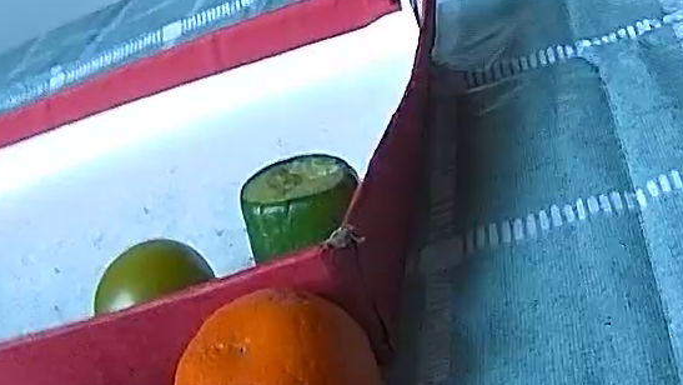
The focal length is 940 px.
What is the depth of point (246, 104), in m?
0.393
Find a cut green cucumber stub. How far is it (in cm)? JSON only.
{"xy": [295, 204], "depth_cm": 24.7}
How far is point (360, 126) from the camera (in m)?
0.335
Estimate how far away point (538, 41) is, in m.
0.344
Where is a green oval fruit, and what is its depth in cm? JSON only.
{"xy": [142, 271], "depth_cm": 24.6}
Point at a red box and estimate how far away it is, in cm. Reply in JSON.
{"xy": [184, 114], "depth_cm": 40.3}
